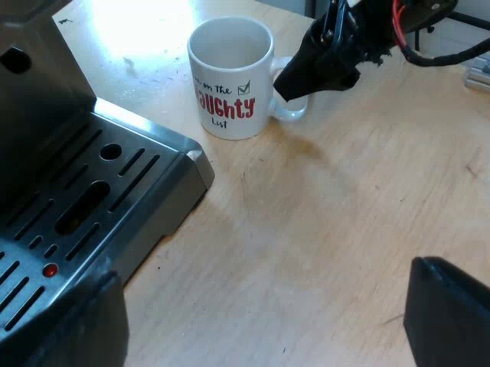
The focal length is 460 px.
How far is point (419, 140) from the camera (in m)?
0.483
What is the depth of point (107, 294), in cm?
10.5
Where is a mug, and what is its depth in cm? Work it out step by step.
Location: (230, 77)
Endpoints: (222, 17), (260, 131)
Size in pixels = √((260 − 222)² + (131 − 17)²) = 120 px
True size ≈ 11.7 cm
Distance = focal length × true size ÷ size in pixels = 460 × 11.7 ÷ 120 = 44.9 cm
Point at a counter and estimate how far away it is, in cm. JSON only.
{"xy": [321, 215], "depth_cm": 43.3}
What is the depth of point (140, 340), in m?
0.370
